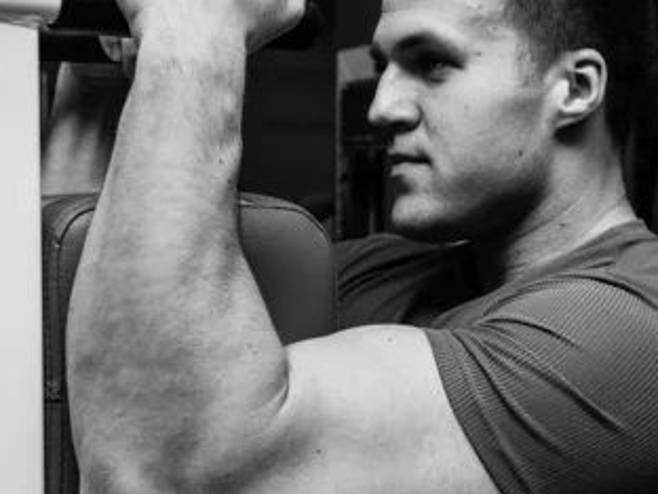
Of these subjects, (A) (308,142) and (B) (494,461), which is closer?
(B) (494,461)

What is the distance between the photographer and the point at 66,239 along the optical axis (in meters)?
0.85

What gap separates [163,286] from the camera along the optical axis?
84cm

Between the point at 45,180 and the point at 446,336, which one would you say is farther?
the point at 45,180

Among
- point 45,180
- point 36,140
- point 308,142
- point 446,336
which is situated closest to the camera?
point 36,140

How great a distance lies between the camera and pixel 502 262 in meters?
1.23

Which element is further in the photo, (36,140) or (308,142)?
(308,142)

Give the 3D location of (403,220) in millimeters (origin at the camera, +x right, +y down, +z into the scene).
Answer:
(68, -24, 1153)

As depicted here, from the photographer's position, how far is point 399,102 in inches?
45.3

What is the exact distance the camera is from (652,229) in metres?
1.29

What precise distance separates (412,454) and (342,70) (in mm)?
2553

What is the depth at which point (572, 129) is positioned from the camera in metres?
1.19

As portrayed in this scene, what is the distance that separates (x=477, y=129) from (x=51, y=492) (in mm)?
507

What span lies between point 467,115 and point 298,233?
0.97ft

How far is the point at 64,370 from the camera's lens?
0.85 m

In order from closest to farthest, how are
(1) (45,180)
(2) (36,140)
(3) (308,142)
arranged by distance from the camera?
(2) (36,140) < (1) (45,180) < (3) (308,142)

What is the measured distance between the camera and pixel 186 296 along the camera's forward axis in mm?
842

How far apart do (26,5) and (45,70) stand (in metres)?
1.72

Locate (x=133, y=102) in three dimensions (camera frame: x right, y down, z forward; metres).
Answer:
(-0.13, -0.10, 0.87)

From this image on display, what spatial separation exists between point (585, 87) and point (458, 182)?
0.15 metres

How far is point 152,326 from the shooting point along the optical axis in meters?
0.84

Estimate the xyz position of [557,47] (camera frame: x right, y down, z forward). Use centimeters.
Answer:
(21, -18, 116)

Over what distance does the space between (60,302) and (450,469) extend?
0.29 m
